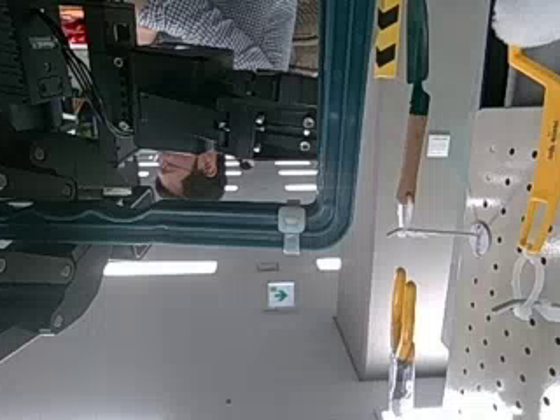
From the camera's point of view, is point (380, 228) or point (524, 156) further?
point (380, 228)

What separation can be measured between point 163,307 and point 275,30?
281.6 centimetres

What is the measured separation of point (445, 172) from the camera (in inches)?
86.24

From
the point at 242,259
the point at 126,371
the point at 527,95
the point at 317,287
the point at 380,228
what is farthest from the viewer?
the point at 242,259

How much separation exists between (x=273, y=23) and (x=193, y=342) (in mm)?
2620

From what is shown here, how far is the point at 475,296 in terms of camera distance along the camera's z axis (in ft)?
1.37

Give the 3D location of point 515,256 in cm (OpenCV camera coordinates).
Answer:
(22.1, 4.4, 35.2)

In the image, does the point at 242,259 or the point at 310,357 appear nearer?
the point at 310,357

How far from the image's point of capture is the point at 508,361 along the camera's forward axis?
1.195ft

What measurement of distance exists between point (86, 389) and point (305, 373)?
64.48 inches

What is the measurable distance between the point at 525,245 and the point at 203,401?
2.83m

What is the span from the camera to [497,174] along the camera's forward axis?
37.3 cm

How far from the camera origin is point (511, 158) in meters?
0.35

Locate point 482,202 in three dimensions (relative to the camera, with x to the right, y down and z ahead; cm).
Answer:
(21.5, -0.8, 40.0)

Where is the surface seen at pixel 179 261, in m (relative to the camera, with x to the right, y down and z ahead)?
(-0.986, 0.508, 3.733)

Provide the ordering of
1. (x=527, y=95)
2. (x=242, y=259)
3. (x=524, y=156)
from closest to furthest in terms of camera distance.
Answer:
1. (x=524, y=156)
2. (x=527, y=95)
3. (x=242, y=259)

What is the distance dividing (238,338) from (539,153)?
310.5cm

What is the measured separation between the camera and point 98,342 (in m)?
3.15

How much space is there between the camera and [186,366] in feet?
9.51

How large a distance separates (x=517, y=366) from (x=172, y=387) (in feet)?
9.34

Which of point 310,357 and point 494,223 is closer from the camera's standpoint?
point 494,223

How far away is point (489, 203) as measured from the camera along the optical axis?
1.275ft

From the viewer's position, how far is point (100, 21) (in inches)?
8.73
